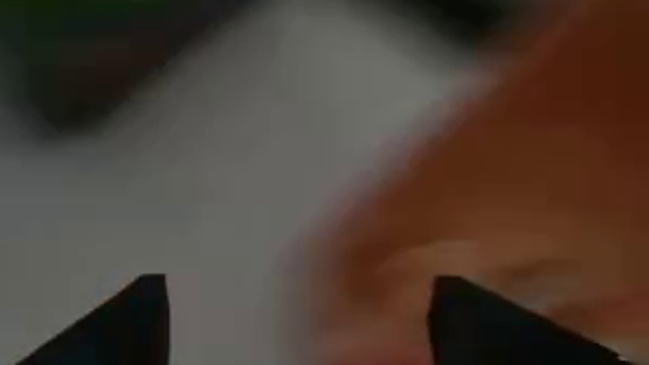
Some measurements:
Seen from the camera, the surface at (465, 53) lies at a depth of 351mm.
The estimated depth of the surface at (437, 261) from the camera is 286mm.
The salmon basket at (626, 224) is at a depth of 309mm.
The camera sees the surface at (632, 263) at a depth of 299mm.
The estimated distance from the surface at (118, 131) to the surface at (632, 263) is 221mm.
